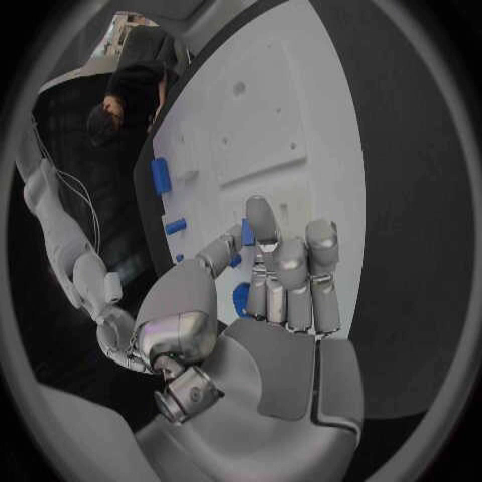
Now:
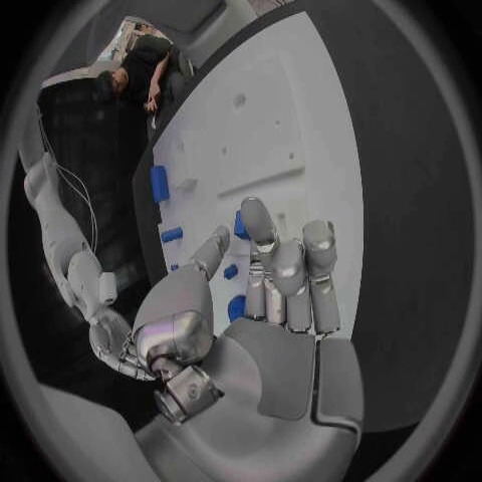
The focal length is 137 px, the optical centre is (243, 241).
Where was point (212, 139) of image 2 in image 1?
[212, 129]
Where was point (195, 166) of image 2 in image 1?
[196, 156]
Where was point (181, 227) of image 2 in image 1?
[184, 218]
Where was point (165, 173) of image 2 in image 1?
[165, 164]
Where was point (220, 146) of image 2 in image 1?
[220, 136]
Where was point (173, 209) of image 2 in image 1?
[175, 200]
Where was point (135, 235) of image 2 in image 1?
[138, 227]
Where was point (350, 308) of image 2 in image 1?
[352, 298]
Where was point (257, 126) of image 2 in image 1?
[258, 115]
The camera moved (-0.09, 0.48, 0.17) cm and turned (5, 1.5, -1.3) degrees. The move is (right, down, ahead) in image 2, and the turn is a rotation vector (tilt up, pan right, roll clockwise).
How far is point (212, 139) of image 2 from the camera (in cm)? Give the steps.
Same point in image 1: (212, 129)
Lens distortion: too large to triangulate
Estimated depth ≈ 16.2 cm
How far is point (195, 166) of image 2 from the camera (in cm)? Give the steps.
Same point in image 1: (196, 156)
Lens distortion: too large to triangulate
Estimated depth ≈ 19.3 cm
